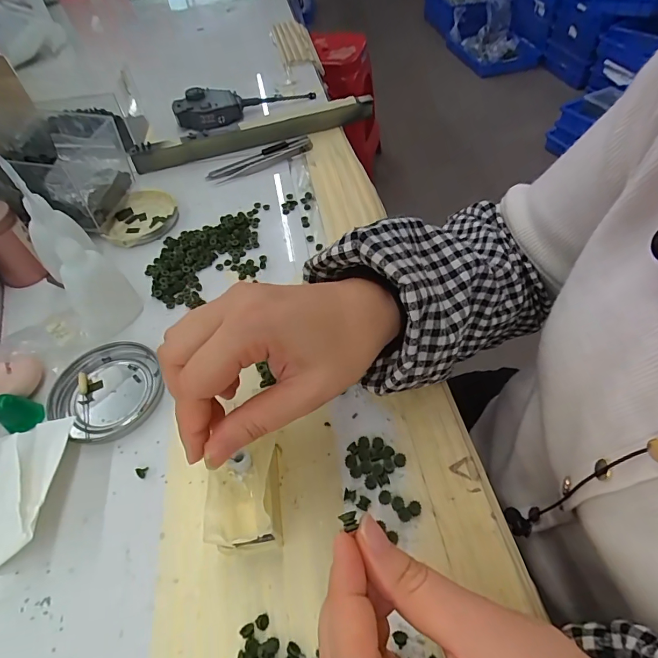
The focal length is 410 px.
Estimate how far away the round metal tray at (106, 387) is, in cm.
29.6
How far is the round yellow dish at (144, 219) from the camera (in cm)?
42.0
